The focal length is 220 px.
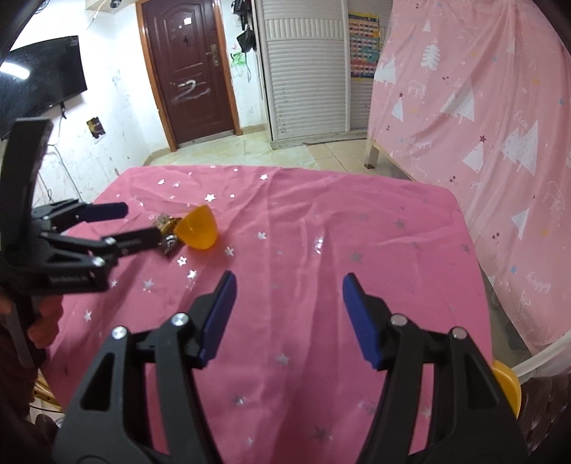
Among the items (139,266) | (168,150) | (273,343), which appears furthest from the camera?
(168,150)

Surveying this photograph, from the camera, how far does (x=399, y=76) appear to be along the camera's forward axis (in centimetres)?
98.1

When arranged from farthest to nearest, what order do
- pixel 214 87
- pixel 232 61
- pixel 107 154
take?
pixel 214 87 > pixel 232 61 > pixel 107 154

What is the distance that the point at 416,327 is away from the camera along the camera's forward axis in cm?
6.6

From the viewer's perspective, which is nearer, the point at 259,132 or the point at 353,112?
the point at 353,112

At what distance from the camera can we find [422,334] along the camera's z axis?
0.062 m

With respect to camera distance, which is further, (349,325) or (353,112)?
(353,112)

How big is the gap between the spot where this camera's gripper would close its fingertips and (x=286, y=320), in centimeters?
3.3

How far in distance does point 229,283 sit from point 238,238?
3.90 inches

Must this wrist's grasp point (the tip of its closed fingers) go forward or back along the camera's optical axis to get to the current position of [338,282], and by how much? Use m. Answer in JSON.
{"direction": "forward", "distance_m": 0.032}

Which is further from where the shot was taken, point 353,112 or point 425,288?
point 353,112

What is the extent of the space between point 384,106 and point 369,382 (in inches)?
59.34

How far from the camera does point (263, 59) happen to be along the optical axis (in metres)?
1.387

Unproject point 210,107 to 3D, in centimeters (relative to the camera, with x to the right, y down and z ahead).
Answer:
(-89.5, -133.1, 212.4)

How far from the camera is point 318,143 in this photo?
200.5cm

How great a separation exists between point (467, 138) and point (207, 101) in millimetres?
2429

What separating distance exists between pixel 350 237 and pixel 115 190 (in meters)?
0.403

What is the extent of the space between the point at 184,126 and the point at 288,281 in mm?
2667

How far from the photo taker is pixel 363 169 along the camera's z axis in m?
1.637

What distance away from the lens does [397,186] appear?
0.238 m

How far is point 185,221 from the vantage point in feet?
0.580

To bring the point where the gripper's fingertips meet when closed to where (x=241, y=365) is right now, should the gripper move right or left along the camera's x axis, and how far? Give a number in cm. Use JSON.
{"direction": "left", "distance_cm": 3.2}

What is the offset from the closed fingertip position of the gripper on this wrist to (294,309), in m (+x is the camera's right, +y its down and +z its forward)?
(0.002, 0.024, 0.019)

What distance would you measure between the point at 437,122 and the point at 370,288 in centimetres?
112.9

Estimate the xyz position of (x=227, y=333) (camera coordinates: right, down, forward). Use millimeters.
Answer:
(-44, 77, 137)

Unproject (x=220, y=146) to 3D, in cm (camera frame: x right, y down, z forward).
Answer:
(-75.6, -85.2, 219.6)

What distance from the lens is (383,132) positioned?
1.286 m
